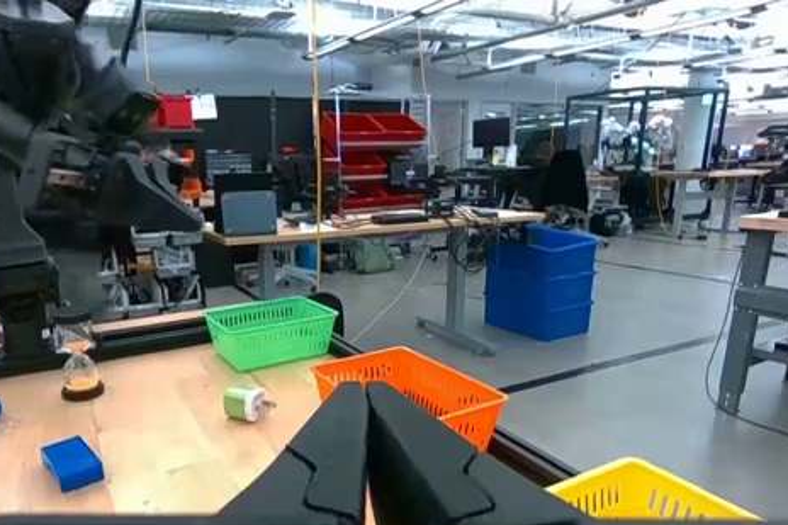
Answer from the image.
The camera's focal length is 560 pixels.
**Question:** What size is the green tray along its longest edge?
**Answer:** 15.4 centimetres.

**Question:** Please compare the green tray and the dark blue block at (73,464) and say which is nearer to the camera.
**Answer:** The dark blue block.

